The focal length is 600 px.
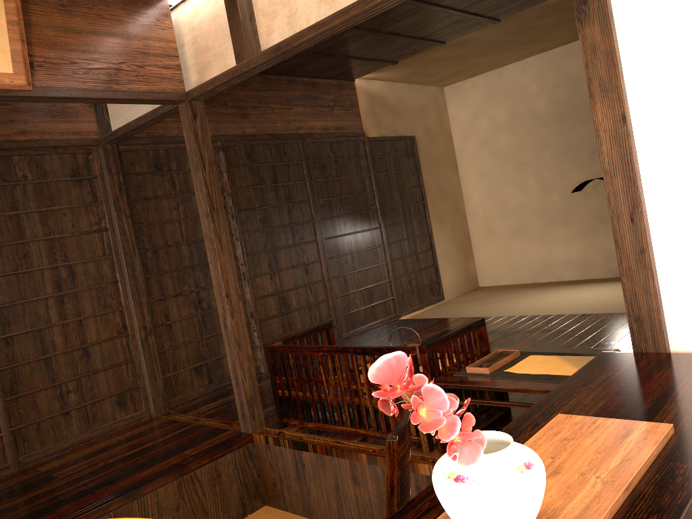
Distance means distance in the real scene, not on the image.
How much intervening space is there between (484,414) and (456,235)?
460 centimetres

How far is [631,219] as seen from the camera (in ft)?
6.35

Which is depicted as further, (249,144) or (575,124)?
(575,124)

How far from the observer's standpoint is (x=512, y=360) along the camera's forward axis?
285cm

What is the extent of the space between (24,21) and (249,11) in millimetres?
1080

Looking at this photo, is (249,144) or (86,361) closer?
(86,361)

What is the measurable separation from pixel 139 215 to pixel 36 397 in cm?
144

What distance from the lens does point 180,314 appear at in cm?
468

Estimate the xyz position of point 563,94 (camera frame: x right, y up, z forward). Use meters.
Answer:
(2.45, 1.66, 6.74)

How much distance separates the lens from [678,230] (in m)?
1.88

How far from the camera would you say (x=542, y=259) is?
23.6ft

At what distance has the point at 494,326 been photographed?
17.2 ft

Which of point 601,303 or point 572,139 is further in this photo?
point 572,139

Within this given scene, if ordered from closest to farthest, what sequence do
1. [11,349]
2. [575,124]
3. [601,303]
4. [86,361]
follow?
[11,349]
[86,361]
[601,303]
[575,124]

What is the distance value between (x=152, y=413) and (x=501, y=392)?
8.51 ft

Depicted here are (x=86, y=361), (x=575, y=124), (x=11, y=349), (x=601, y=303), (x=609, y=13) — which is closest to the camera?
(x=609, y=13)

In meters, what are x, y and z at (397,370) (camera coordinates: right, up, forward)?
(0.08, -0.19, 0.89)

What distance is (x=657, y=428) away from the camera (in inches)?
52.5

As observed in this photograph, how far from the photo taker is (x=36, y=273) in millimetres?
3953

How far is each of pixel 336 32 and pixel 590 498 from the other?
226 cm

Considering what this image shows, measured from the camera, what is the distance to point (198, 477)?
328 cm

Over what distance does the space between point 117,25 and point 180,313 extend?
2.25 metres

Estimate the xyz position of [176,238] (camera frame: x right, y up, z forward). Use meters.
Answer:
(-1.34, 0.03, 4.72)
